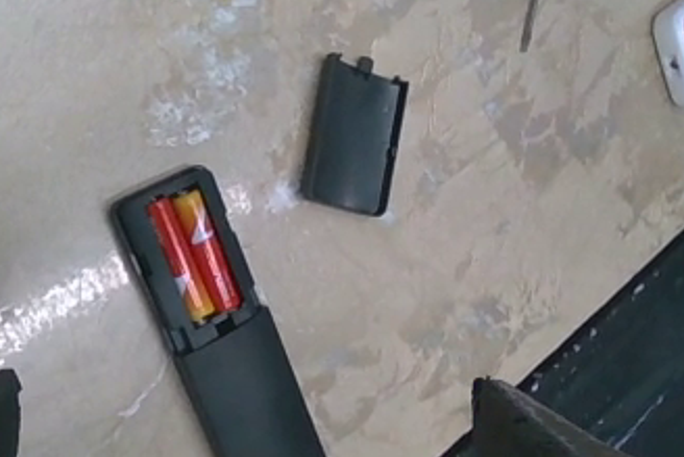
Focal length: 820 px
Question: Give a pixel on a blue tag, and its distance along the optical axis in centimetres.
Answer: I can't tell, because I don't see any blue tag.

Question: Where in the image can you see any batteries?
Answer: (192, 255)

